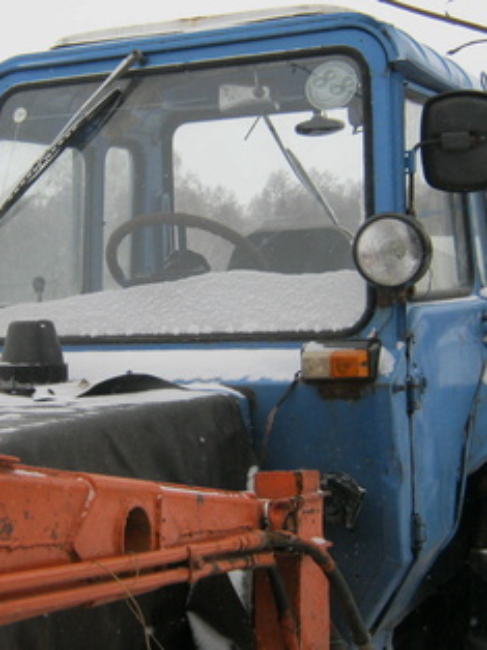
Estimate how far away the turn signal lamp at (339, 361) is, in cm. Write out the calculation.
Edges: (299, 362), (378, 361)
Real span: about 18.2 cm
Span in pixels = sqrt((378 - 299)^2 + (362 - 361)^2) = 79 px
Focal length: about 1130 px
Depth = focal length * real span / span in pixels = 1130 * 18.2 / 79 = 260.3 cm
